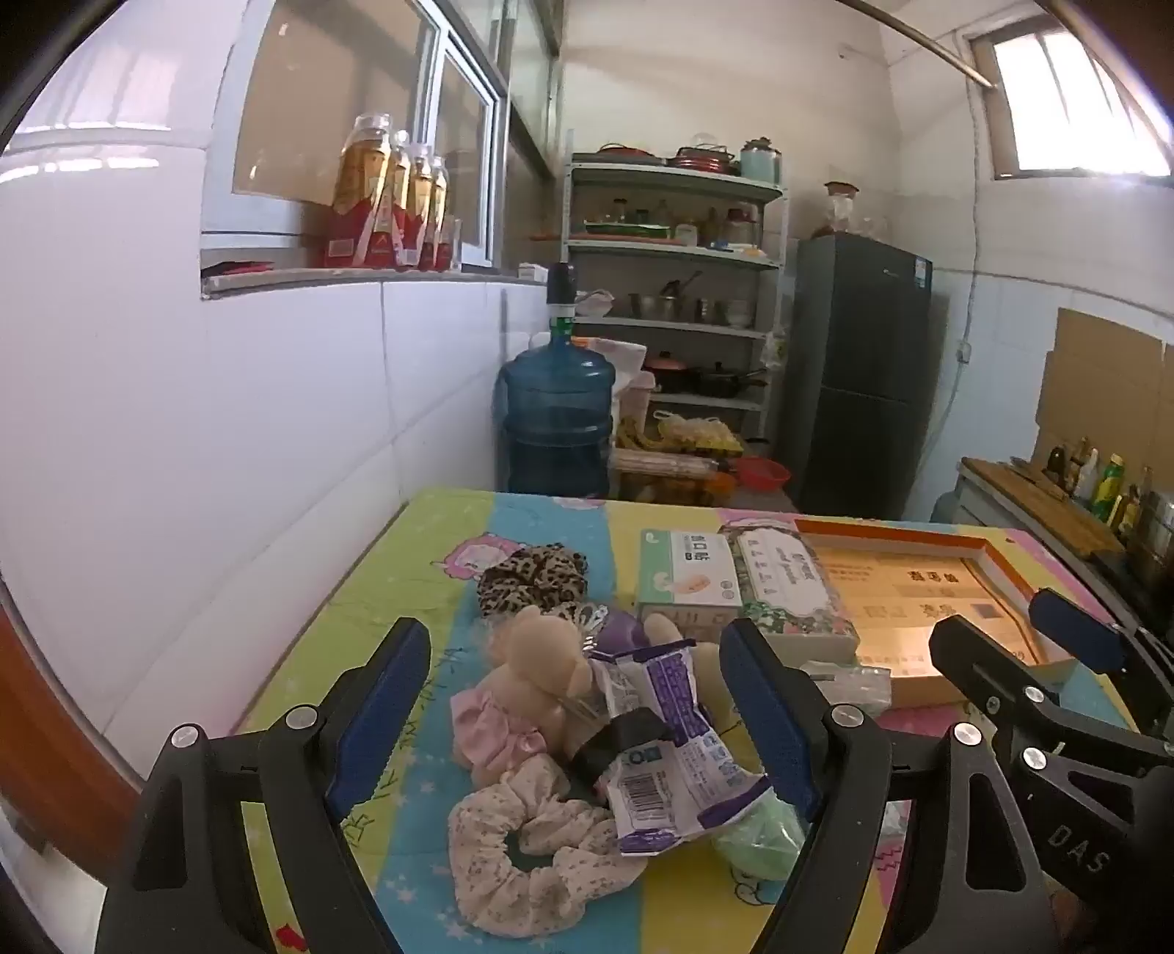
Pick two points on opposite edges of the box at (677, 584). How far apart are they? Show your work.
Real size ≈ 6.5 cm
Endpoints: (638, 582), (738, 588)
Apparent size = √((738 − 638)² + (588 − 582)²) = 100 px
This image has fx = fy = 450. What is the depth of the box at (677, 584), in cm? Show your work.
Distance = focal length × real size ÷ apparent size = 450 × 6.5 ÷ 100 = 29.2 cm
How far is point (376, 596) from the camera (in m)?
0.36
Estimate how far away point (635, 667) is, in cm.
23.4
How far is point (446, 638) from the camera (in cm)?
31.9
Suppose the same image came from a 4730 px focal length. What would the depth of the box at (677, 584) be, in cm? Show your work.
Distance = focal length × real size ÷ apparent size = 4730 × 6.5 ÷ 100 = 307.4 cm
